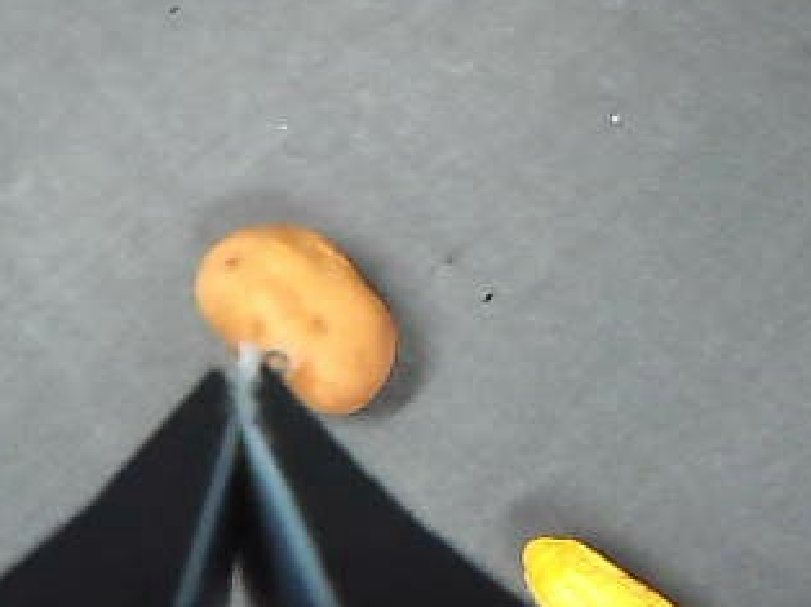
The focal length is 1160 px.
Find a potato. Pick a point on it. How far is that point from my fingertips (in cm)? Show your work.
Where the fingertips would meet: at (244, 396), depth: about 13.4 cm
Potato: at (300, 316), depth: about 46.4 cm
Forward = object depth - fingertip depth = 46.4 - 13.4 = 33.0 cm
Right of the fingertips: about 2.2 cm
Down from the fingertips: about 3.2 cm
Straight-line distance = sqrt(forward^2 + right^2 + down^2) = sqrt(33.0^2 + 2.2^2 + 3.2^2) = 33.2 cm
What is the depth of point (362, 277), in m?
0.53
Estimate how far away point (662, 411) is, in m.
0.50
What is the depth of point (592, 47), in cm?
58.1
